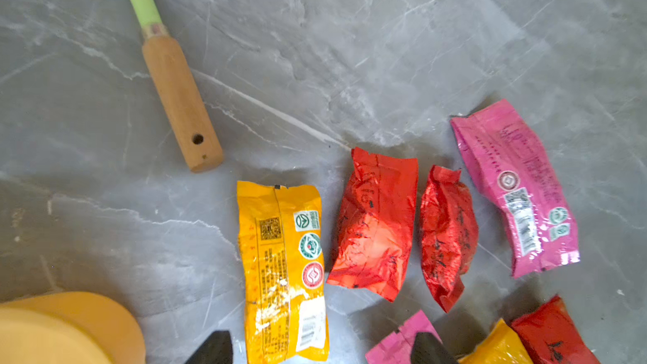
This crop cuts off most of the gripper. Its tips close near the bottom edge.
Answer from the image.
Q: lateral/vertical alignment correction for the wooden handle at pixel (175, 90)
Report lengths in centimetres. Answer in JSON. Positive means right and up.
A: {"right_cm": -8.7, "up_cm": 6.2}
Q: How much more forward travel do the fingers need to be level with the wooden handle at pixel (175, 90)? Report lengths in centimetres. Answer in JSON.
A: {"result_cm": 11.6}
